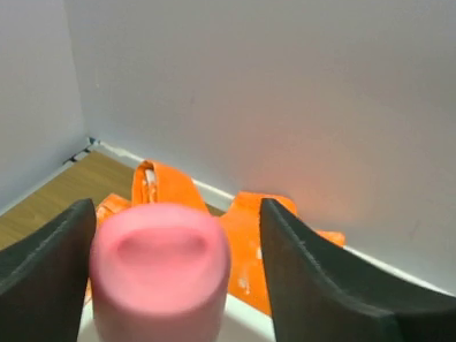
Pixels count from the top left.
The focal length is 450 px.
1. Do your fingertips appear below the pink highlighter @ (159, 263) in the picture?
no
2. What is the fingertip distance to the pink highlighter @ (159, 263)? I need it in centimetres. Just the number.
2.4
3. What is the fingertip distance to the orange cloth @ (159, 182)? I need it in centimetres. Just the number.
37.8
